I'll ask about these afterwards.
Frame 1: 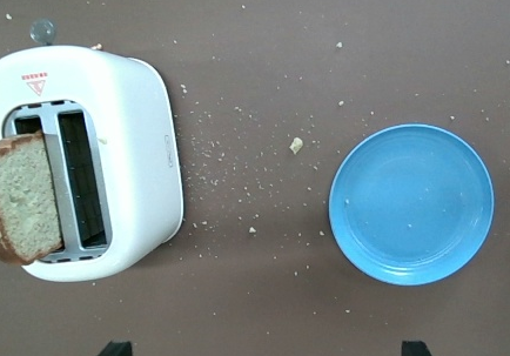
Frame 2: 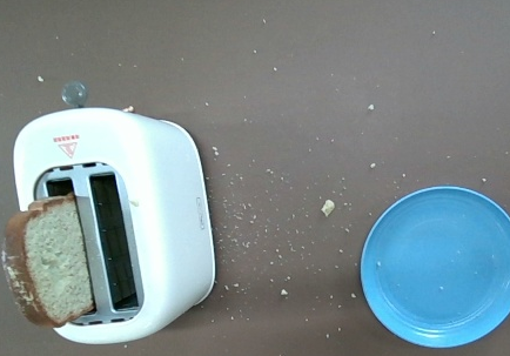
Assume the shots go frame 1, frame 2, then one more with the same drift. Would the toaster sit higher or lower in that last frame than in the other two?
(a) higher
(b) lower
(b) lower
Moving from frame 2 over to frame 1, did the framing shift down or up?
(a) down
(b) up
(a) down
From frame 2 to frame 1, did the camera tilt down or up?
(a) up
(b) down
(b) down
